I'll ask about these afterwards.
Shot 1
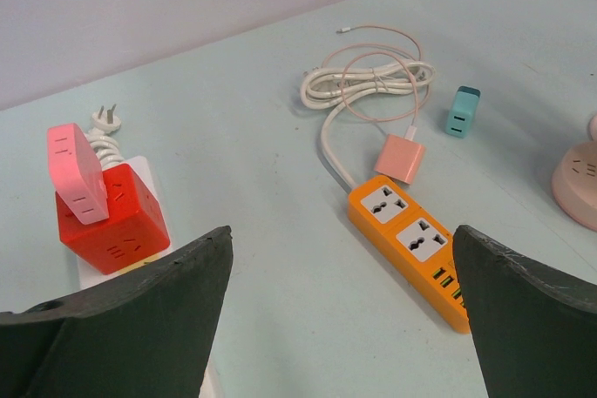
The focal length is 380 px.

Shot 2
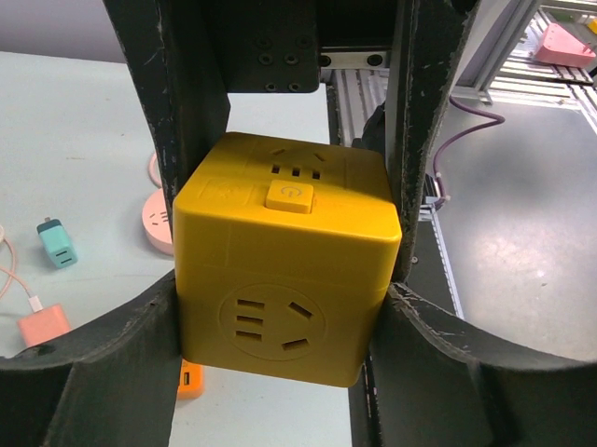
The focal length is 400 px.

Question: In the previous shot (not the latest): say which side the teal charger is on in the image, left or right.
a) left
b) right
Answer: b) right

